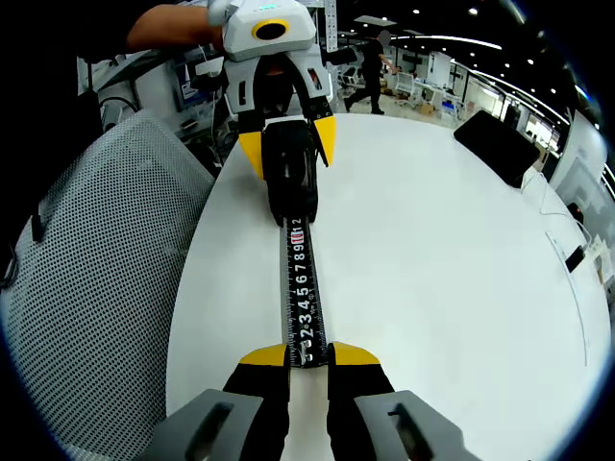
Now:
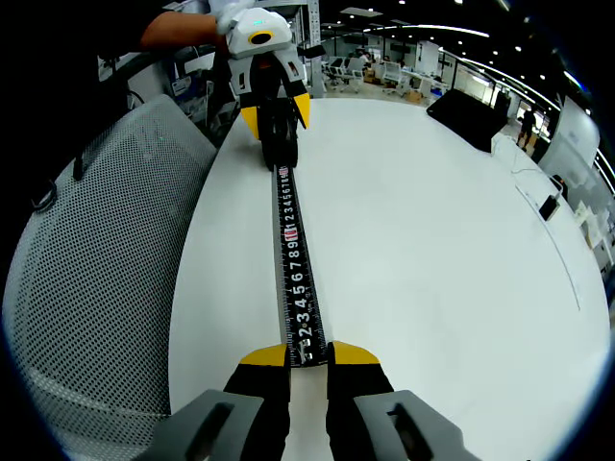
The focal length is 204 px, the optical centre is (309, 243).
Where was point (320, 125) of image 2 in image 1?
[341, 153]
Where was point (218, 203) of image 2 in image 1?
[211, 268]
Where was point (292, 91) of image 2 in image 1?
[312, 112]
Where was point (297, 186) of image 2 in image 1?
[314, 255]
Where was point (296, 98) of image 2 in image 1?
[317, 123]
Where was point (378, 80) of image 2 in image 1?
[390, 91]
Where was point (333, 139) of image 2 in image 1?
[359, 177]
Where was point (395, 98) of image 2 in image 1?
[407, 111]
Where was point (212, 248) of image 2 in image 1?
[206, 339]
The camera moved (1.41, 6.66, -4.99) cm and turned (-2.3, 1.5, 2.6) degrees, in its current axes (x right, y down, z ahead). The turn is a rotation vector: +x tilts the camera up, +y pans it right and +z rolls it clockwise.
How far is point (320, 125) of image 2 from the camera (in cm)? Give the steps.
In image 1: (341, 153)
Lens distortion: too large to triangulate
Depth ≈ 32.1 cm
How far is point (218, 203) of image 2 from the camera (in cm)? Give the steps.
In image 1: (211, 268)
Lens distortion: too large to triangulate
Depth ≈ 21.4 cm
